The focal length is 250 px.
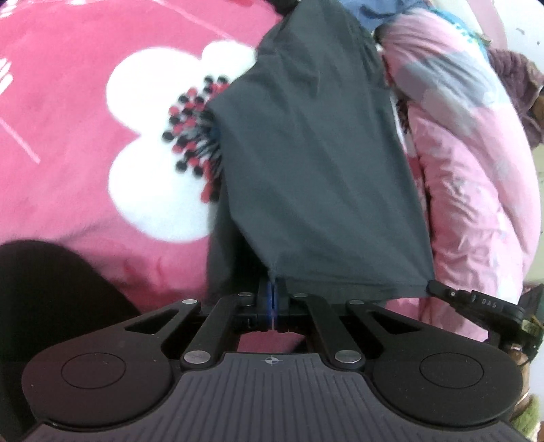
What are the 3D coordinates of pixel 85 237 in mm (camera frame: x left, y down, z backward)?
(135, 10, -146)

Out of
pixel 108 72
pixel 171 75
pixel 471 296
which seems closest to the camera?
pixel 108 72

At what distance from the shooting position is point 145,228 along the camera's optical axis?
176 millimetres

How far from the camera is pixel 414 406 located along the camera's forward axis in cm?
3.8

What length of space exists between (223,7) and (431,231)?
51.4cm

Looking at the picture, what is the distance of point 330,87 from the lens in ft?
0.939

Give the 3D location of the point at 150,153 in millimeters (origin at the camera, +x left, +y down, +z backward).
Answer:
(99, -55, -181)

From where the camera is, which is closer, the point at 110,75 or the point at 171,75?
the point at 110,75

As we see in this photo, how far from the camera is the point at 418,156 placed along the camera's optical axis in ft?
1.516

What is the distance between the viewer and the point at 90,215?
0.489 ft

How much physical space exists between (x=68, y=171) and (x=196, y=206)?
11.0 cm

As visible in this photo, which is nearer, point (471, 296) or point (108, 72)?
point (108, 72)

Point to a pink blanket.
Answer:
(68, 102)

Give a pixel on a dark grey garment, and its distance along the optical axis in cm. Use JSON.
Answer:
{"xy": [306, 153], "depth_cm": 23.8}

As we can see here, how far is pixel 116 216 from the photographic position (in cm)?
16.2

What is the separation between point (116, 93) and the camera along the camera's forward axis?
159 mm

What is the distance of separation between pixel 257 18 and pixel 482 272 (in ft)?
1.760

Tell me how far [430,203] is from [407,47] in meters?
0.348

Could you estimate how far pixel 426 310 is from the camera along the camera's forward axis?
16.39 inches
